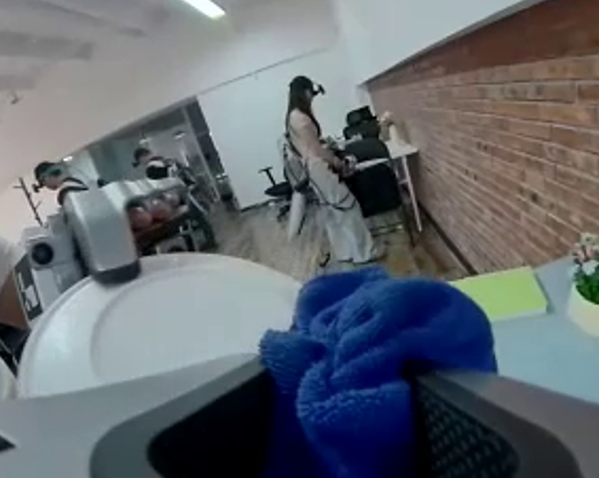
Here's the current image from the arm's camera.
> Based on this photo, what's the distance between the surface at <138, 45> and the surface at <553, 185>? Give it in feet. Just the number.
18.9
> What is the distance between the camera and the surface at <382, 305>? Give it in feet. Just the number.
0.3
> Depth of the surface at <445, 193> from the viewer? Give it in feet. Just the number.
6.6
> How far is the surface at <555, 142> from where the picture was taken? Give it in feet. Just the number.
2.3
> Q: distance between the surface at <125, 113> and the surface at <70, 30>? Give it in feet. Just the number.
5.2
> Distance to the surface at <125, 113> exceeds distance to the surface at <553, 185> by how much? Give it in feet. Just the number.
13.3
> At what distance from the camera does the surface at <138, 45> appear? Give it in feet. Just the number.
14.4
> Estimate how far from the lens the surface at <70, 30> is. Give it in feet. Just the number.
11.3
